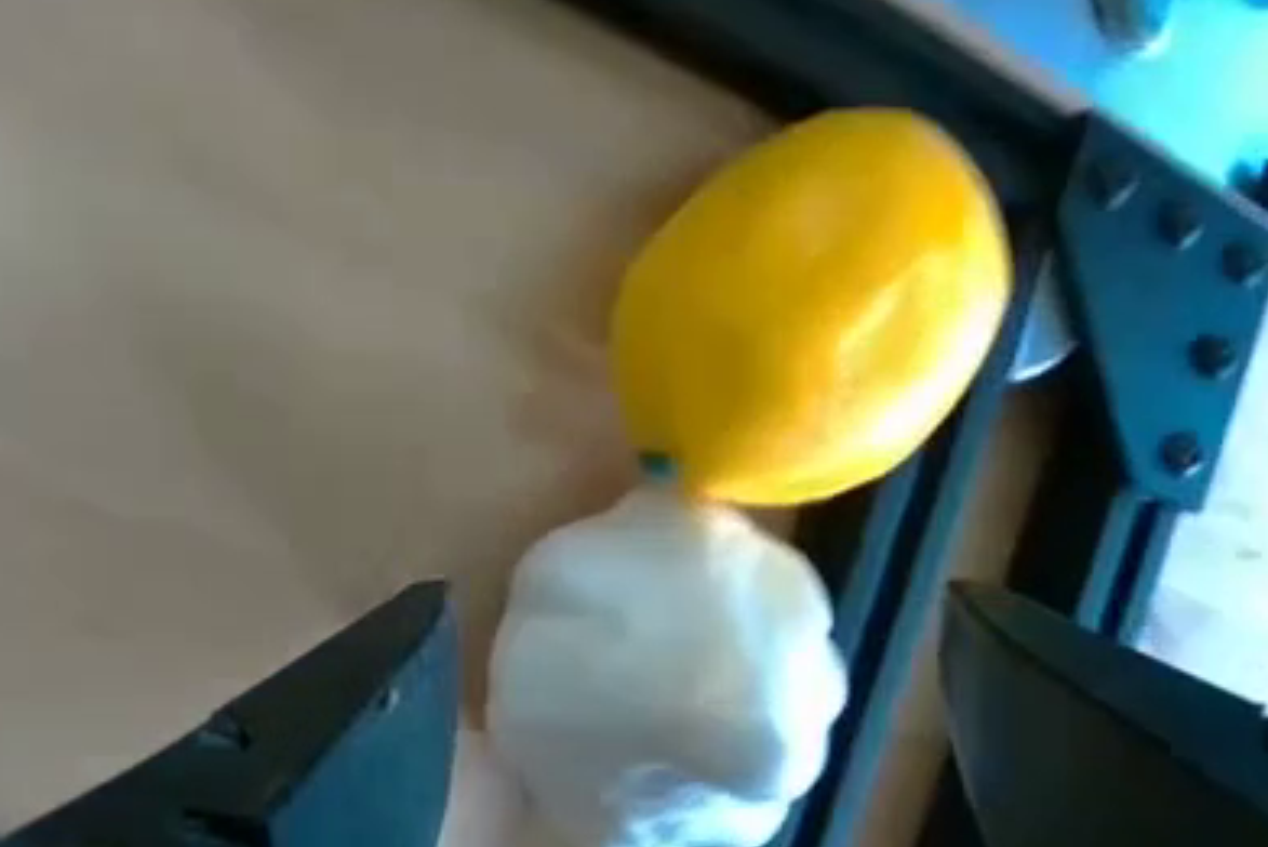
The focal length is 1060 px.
Does the yellow lemon at x=812, y=296 measure less than 10 cm from side to side?
Answer: Yes
From the camera, how far is the yellow lemon at x=812, y=296? A rough figure will do.
Answer: ~14 cm
